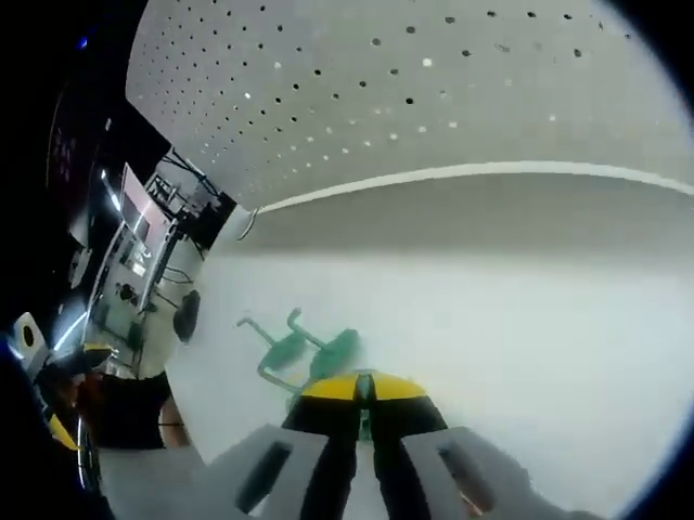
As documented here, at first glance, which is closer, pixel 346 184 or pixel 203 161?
pixel 346 184

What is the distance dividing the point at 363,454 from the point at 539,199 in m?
0.200

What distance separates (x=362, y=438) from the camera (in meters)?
0.102

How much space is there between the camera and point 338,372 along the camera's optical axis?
0.139 m

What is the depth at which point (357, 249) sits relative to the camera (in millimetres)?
190

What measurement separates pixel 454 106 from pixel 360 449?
22.3 cm

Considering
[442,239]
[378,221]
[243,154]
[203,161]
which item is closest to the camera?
[442,239]

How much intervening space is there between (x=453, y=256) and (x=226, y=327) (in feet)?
0.876

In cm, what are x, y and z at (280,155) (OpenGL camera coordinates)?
(-9.0, 12.2, -22.2)

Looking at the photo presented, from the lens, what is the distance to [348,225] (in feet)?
0.697

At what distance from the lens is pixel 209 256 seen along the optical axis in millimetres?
438

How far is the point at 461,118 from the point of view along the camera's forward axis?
0.126 meters

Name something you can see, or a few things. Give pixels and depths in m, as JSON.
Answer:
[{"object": "white table", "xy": [521, 314], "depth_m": 0.100}, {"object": "white perforated upright panel", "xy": [434, 87], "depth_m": 0.112}]

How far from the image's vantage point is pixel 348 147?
0.188 m

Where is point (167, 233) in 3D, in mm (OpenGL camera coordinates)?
(-508, 85, -437)

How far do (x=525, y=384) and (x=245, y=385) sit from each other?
22.2 centimetres

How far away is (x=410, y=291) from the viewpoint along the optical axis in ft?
0.474

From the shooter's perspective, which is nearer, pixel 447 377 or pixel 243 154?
pixel 447 377
